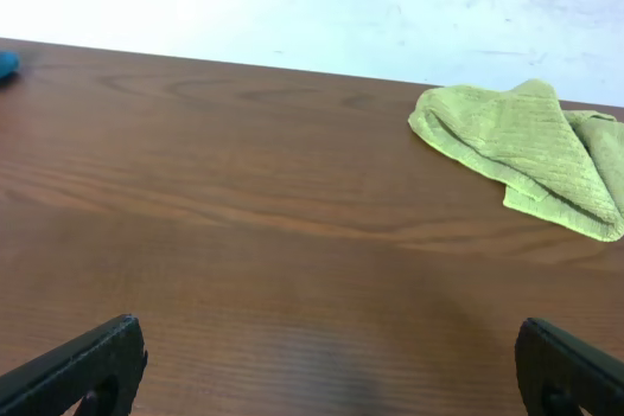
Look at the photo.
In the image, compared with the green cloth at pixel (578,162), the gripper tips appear lower.
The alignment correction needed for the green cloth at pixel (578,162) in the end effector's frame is 9.4 inches to the right and 1.6 inches down.
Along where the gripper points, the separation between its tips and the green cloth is 11.0 inches.
